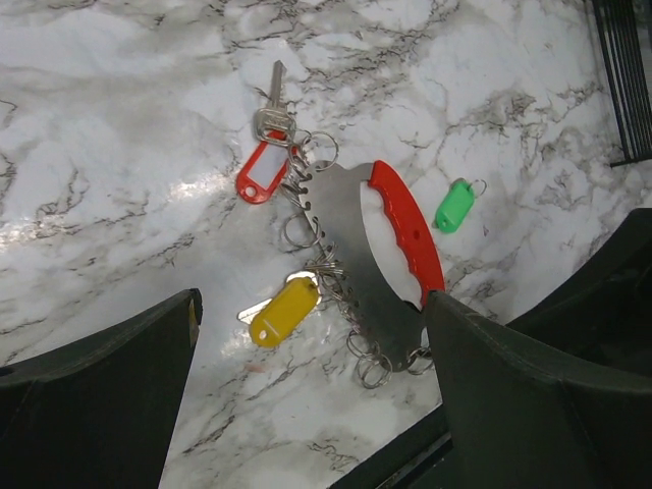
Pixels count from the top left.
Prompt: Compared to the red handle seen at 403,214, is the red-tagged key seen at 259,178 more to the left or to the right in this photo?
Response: left

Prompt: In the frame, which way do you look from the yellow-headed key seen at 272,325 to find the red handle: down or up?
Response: up

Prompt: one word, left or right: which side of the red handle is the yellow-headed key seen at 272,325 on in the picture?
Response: left

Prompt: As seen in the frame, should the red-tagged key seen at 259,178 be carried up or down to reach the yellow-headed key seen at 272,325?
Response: down

